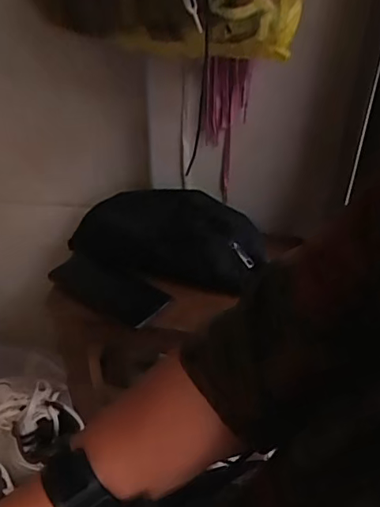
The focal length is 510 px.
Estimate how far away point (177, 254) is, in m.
0.646
